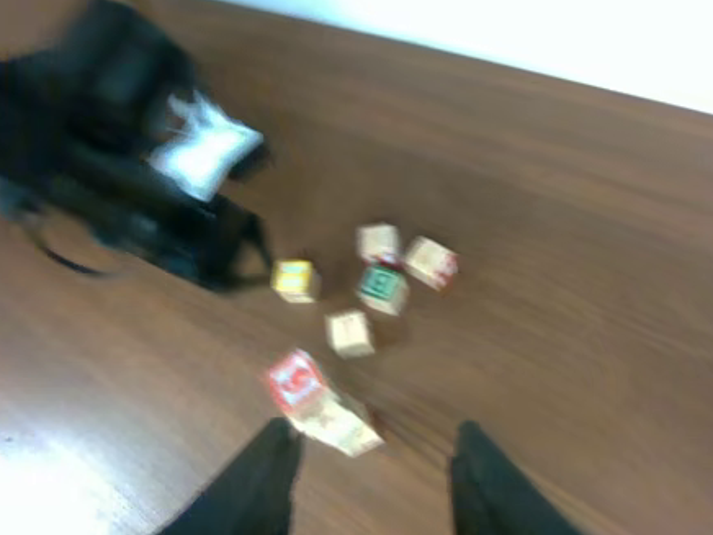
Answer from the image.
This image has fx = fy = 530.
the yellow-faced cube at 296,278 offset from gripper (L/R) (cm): left 7
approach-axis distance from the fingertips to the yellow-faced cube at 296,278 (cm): 37
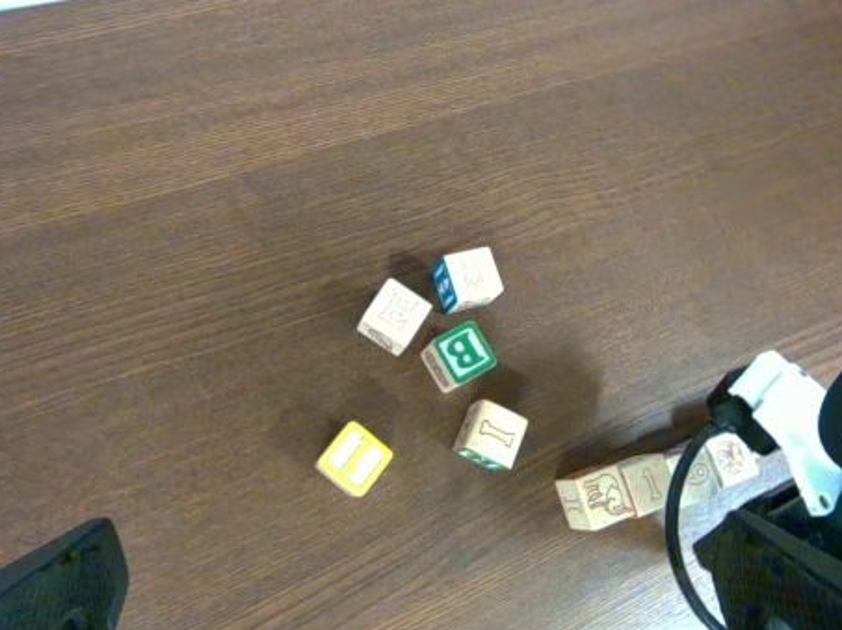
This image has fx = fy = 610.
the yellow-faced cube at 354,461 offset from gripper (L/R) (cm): left 4
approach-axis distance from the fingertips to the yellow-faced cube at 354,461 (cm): 19
